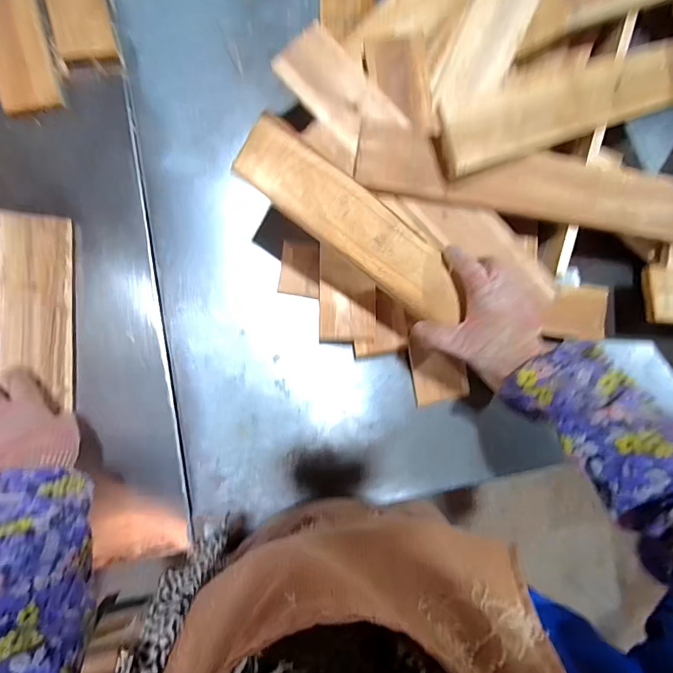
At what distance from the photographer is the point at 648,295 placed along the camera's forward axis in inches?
21.86

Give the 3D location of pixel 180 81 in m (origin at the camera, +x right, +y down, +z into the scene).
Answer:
(-0.228, -0.374, 0.563)

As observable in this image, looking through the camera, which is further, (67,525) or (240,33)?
(240,33)

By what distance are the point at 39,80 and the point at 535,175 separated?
705 mm

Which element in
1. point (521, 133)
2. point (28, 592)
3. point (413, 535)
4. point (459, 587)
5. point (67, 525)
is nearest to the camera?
point (459, 587)

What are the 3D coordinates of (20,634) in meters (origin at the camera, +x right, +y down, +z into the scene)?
(-0.254, 0.240, 0.309)

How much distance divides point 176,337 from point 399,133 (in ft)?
1.36

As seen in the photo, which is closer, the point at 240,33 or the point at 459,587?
the point at 459,587

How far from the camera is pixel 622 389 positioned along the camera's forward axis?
35.6 cm

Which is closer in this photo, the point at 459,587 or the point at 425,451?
the point at 459,587

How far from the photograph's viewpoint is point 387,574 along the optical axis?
0.759 ft

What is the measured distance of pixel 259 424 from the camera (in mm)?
571

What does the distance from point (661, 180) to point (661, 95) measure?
128mm

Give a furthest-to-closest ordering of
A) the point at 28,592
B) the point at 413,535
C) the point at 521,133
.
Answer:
the point at 521,133 → the point at 28,592 → the point at 413,535

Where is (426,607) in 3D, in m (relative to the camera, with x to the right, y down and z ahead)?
(0.050, 0.150, 0.213)

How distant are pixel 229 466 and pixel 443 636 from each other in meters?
0.42

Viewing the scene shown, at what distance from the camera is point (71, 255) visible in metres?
0.54

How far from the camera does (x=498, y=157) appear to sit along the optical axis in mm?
481

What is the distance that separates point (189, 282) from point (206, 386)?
156 mm

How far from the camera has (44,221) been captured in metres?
0.52

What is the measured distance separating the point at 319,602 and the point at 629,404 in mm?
321

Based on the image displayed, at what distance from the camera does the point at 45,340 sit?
518 millimetres

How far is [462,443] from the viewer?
1.926 ft
